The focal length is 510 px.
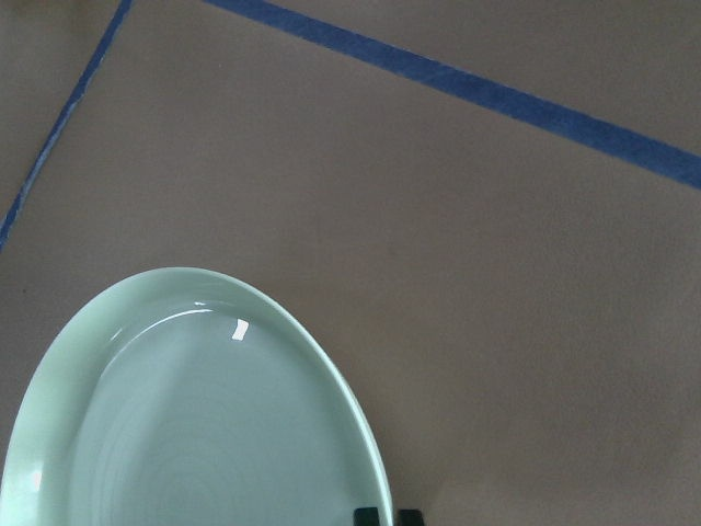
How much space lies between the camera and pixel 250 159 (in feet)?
0.730

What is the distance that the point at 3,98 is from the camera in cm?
30.2

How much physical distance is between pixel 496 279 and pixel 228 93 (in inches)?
5.81

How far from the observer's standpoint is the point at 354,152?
203mm

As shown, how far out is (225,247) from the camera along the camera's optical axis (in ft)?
0.725

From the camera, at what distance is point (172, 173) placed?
23.8 cm

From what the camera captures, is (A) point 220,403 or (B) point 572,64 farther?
(A) point 220,403

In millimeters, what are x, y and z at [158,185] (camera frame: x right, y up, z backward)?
(-91, 38, -241)

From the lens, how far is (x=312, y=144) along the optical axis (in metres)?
0.211

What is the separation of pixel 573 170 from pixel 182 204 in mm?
164

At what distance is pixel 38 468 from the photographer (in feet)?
0.754

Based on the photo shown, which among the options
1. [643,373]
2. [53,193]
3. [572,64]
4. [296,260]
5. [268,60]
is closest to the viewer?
[643,373]

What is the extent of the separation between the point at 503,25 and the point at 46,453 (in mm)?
264

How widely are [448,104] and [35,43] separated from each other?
25.7cm

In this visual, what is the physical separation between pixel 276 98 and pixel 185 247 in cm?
7.8

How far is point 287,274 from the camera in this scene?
206 mm

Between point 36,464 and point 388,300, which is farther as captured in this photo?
point 36,464

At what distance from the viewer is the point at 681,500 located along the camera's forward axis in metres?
0.146

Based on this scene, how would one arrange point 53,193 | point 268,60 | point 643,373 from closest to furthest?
point 643,373
point 268,60
point 53,193

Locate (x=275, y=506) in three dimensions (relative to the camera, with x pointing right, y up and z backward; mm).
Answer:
(-29, -91, -193)

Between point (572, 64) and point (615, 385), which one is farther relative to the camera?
point (572, 64)

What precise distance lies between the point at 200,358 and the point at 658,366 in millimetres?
166

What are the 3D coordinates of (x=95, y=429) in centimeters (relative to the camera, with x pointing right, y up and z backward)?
(-11.5, -7.4, -23.0)
